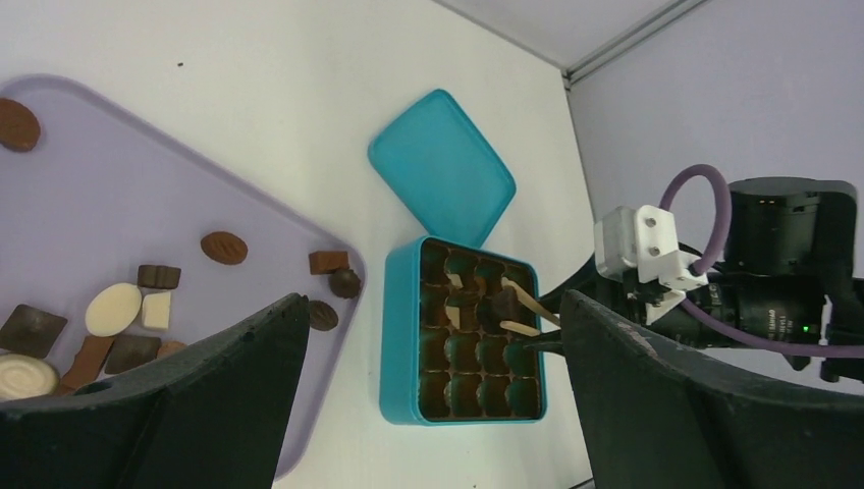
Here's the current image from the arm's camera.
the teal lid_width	189 millimetres
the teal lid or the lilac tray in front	the lilac tray
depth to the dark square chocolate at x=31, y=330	268 millimetres
